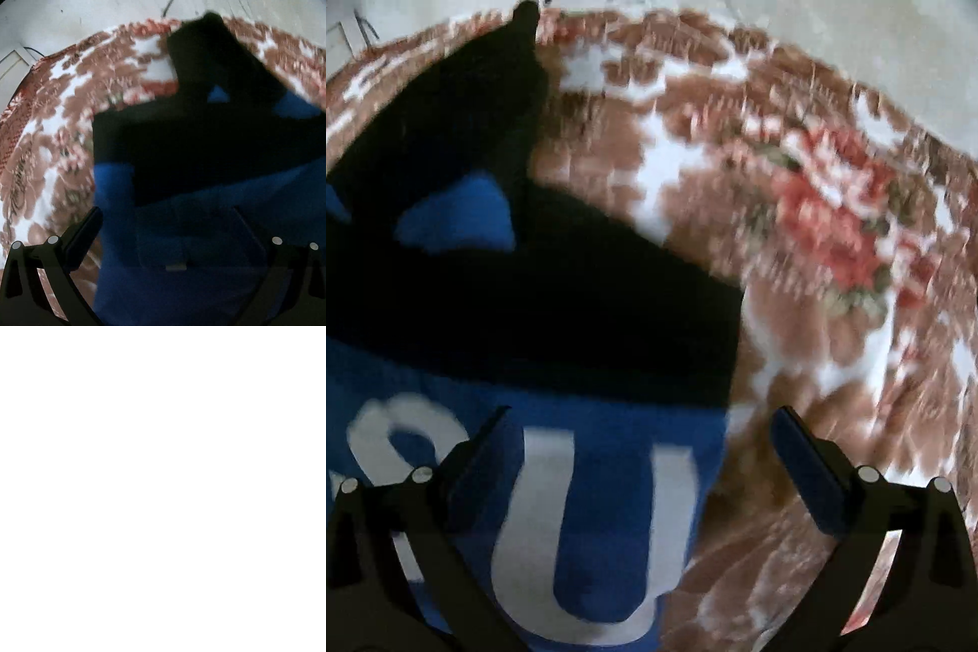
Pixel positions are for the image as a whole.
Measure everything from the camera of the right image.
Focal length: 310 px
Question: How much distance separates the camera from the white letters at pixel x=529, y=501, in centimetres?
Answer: 10.5 centimetres.

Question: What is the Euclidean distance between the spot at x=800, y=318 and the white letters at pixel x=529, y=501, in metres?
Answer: 0.213 metres.

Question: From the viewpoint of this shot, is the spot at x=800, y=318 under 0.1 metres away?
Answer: No.

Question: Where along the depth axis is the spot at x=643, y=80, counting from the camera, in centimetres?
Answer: 30.2 centimetres.

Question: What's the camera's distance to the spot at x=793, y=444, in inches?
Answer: 3.7 inches.

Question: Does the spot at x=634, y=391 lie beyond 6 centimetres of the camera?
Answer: Yes.

